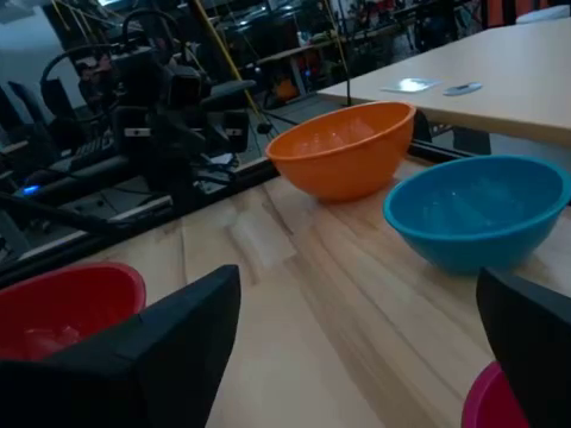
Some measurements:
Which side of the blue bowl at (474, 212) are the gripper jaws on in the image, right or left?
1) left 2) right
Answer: 1
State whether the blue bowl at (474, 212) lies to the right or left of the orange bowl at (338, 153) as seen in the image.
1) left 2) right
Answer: 2
